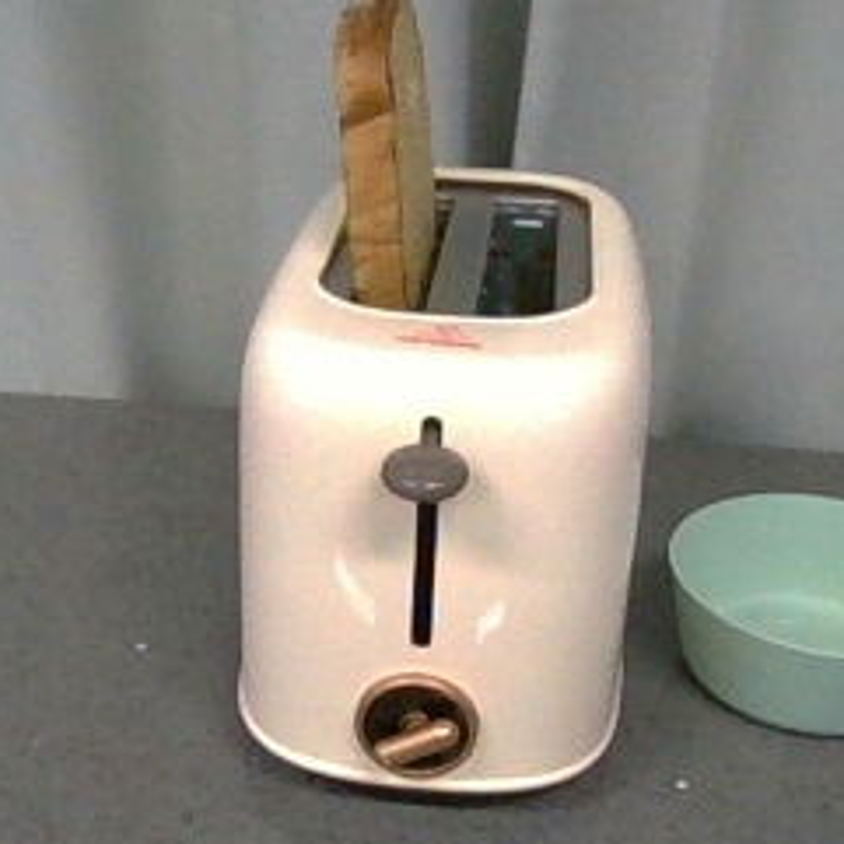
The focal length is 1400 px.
For my lab report, what is the width of the toaster seen at (x=439, y=457) (centimetres)? Spell it out.

Twelve centimetres.

